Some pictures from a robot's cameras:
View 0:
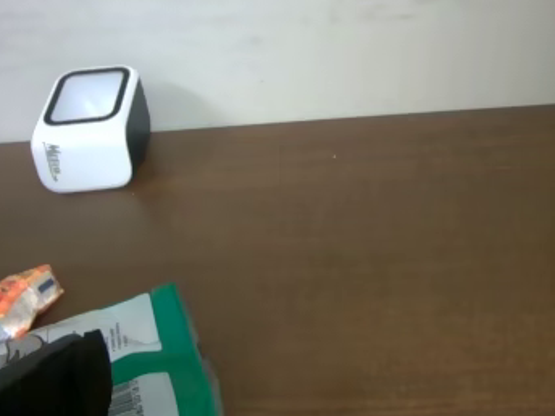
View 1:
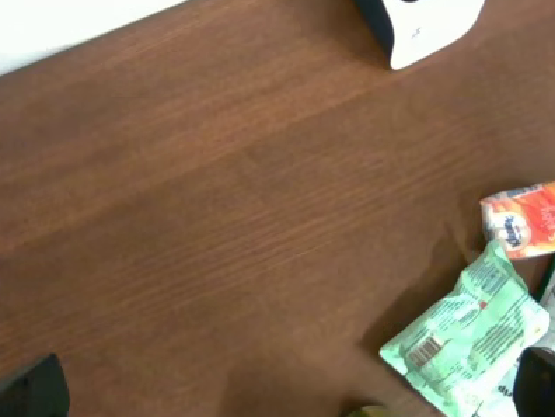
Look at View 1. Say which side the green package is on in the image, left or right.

right

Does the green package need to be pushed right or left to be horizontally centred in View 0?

right

